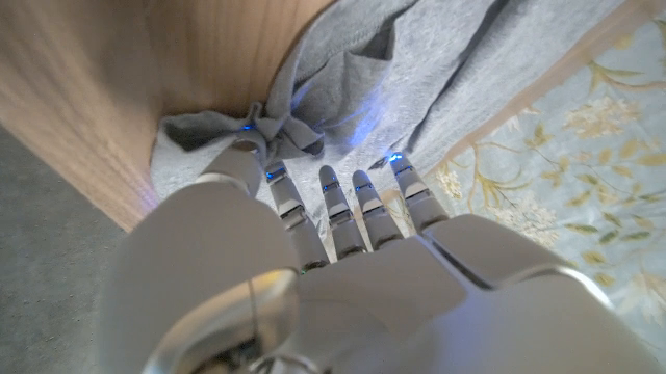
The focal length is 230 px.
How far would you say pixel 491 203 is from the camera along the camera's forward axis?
2.027 feet

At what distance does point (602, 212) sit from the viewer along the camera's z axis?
471 mm

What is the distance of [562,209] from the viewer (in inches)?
20.41

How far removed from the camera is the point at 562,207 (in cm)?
51.8

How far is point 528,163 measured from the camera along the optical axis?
549 millimetres

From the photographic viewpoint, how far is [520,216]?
585 mm

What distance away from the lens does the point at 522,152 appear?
54.9 centimetres

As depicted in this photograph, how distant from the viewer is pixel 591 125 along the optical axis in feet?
1.490
